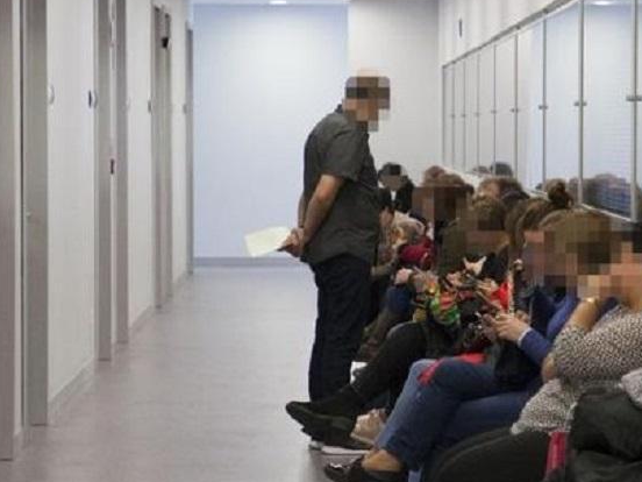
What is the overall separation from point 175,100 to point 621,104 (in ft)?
39.1

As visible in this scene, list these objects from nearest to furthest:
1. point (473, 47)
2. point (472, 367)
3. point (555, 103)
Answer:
point (472, 367) → point (555, 103) → point (473, 47)

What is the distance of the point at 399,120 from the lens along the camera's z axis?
21987mm

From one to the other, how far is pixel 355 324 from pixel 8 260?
5.24 ft

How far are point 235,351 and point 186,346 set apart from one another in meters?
0.47

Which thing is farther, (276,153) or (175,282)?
(276,153)

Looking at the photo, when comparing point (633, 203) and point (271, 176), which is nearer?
point (633, 203)

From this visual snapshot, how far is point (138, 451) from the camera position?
9865 mm

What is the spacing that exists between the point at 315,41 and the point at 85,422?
14.5 metres

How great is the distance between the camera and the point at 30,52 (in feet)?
34.6

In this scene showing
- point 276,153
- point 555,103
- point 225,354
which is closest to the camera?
point 555,103

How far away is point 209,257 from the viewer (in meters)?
25.3

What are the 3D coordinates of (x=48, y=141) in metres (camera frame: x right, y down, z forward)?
(-1.38, -0.50, 10.61)

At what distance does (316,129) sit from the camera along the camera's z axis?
31.2 ft

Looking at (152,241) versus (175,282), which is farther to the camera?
(175,282)

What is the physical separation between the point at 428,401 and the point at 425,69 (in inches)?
605

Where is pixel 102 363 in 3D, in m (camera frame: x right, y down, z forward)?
(-1.42, 0.80, 13.63)

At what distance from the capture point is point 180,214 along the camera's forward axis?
2153 centimetres

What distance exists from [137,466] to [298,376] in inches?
144

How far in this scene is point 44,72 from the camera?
10516mm

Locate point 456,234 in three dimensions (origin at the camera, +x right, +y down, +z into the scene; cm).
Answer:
(54, -3, 834)

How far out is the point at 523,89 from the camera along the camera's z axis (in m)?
12.3

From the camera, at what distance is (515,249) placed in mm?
7525
